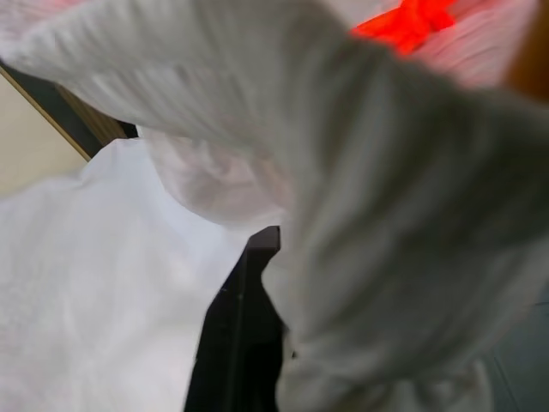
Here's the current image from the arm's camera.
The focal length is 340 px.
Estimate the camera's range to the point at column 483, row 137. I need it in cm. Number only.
7.6
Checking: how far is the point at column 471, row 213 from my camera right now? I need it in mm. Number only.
76
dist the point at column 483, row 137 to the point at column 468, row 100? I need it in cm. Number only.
0.9
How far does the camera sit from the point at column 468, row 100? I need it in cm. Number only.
7.4
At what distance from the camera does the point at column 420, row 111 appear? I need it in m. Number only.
0.076
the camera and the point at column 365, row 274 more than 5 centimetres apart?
yes
